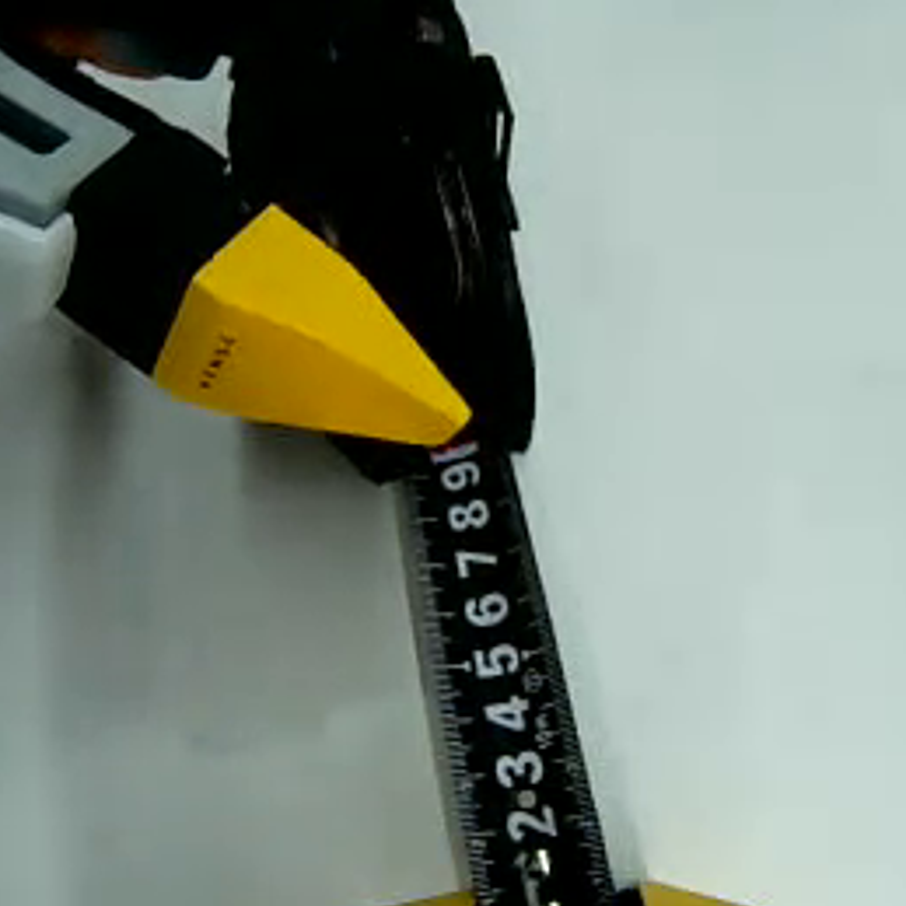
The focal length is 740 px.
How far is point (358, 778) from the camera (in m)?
0.138
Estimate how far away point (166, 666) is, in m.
0.149
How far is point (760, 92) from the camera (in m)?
0.211
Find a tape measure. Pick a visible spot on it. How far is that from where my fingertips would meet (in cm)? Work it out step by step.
Where the fingertips would meet: at (579, 860), depth ≈ 12.5 cm
Tape measure: at (515, 771), depth ≈ 11.5 cm
Forward = object depth − fingertip depth = 11.5 − 12.5 = -1.0 cm
Right of the fingertips ≈ -1.1 cm
Down from the fingertips ≈ -2.1 cm
Distance = √(forward² + right² + down²) = √((-1.0)² + (-1.1)² + (-2.1)²) = 2.6 cm
